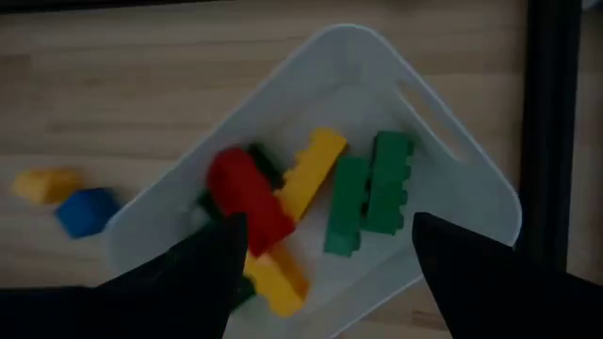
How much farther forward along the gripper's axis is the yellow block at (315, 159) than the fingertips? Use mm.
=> 95 millimeters
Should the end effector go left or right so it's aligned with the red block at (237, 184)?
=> left
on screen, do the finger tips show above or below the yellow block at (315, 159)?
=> below
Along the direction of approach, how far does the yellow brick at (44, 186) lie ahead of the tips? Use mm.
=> 128 millimeters
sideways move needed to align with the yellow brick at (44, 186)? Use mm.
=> left 220 millimeters
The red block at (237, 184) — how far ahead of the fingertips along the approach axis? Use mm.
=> 79 millimeters
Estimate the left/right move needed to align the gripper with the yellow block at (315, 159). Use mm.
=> left 3 millimeters
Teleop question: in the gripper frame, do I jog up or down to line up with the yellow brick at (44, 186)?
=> down
